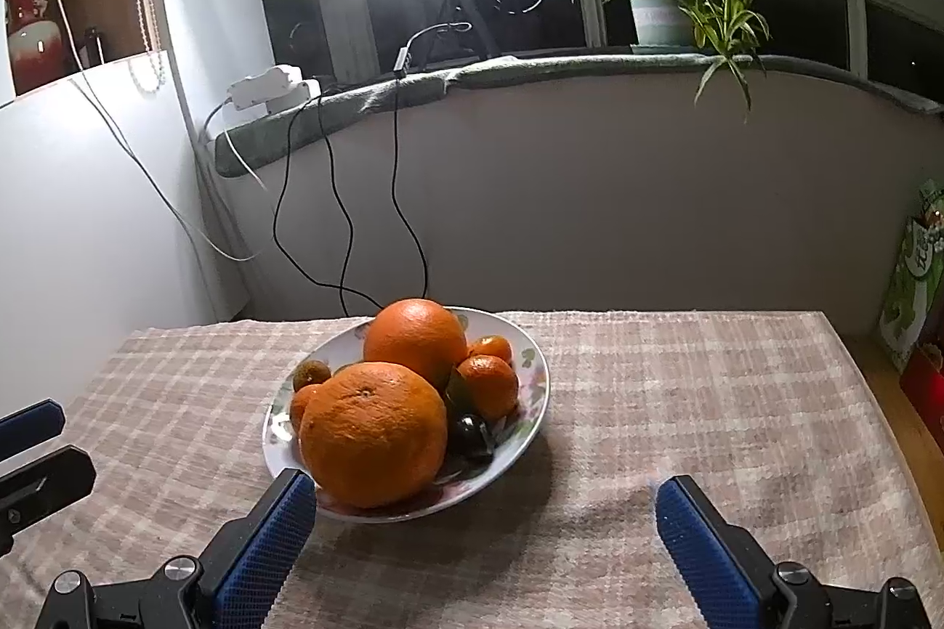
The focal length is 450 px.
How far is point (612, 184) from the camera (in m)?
0.555
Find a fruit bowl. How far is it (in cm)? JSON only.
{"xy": [457, 483], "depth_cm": 21.4}
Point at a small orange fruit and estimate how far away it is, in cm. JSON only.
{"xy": [493, 384], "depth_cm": 23.6}
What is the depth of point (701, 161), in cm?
50.7
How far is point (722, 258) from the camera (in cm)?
58.7
